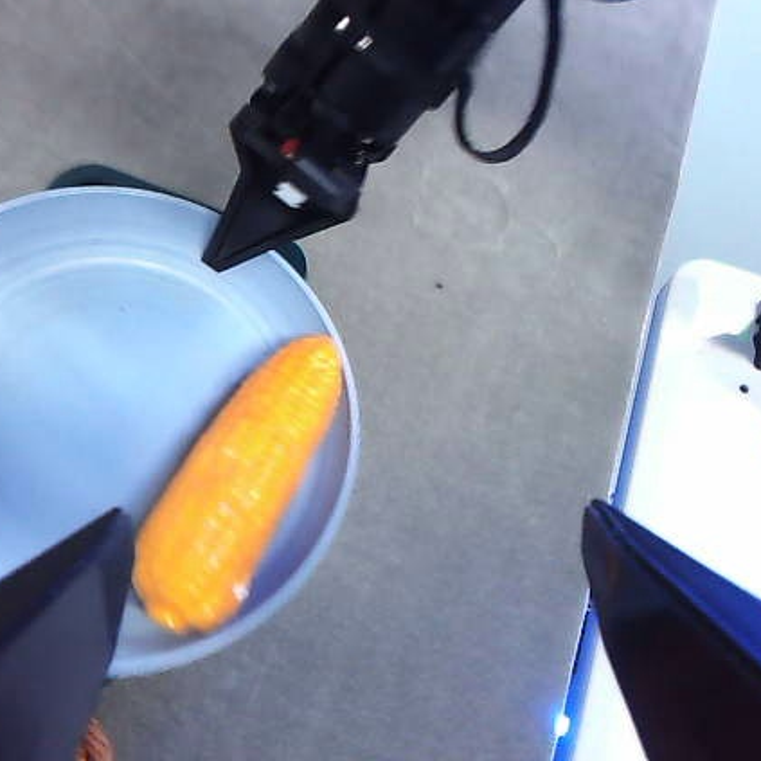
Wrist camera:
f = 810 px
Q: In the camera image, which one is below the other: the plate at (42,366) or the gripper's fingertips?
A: The gripper's fingertips
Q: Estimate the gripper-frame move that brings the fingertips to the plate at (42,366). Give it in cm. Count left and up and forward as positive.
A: (14.4, -7.3, 23.5)
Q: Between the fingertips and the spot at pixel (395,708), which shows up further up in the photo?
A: The fingertips
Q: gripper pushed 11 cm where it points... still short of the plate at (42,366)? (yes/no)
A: Yes
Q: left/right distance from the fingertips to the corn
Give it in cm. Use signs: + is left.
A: 6.4
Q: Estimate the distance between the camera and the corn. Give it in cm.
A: 33.3
